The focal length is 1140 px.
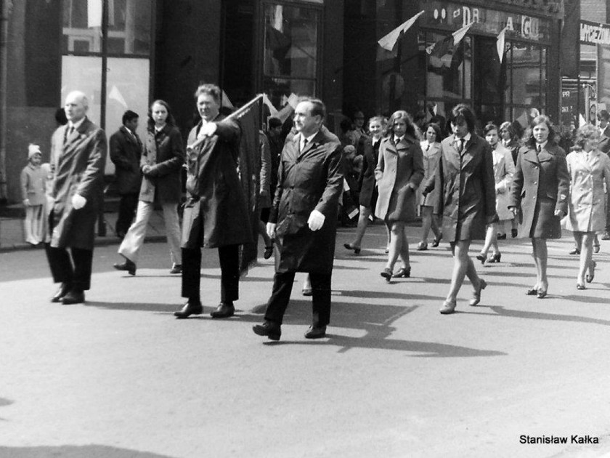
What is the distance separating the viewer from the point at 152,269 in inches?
495

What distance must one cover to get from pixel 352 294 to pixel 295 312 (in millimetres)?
1299

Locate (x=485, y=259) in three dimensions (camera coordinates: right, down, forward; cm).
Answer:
(216, 36, 1367)

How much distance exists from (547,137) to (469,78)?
17.3 metres

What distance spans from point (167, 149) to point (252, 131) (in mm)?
2212

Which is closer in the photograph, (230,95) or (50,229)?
(50,229)

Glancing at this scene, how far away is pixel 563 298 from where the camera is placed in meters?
10.9

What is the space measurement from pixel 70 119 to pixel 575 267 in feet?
22.1

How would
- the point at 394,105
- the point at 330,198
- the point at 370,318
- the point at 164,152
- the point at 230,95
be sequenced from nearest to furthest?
the point at 330,198 → the point at 370,318 → the point at 164,152 → the point at 230,95 → the point at 394,105

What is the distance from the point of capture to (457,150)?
9.83 metres

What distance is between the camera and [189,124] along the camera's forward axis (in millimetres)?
20685

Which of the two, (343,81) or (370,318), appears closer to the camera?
(370,318)

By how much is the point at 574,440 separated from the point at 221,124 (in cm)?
406

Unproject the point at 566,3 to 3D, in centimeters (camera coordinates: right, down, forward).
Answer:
(735, -633, 3217)

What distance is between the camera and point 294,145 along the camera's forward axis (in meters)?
8.38

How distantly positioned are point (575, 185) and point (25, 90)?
986 centimetres

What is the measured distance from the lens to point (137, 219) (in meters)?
11.6

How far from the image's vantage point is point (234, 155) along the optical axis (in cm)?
904

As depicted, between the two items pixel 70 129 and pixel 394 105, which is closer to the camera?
pixel 70 129

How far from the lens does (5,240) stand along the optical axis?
48.9 ft

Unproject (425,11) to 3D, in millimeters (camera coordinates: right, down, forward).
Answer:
(2756, -4987, 26254)

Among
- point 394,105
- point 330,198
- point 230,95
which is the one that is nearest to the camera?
point 330,198

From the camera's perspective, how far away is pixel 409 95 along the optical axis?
84.8 feet
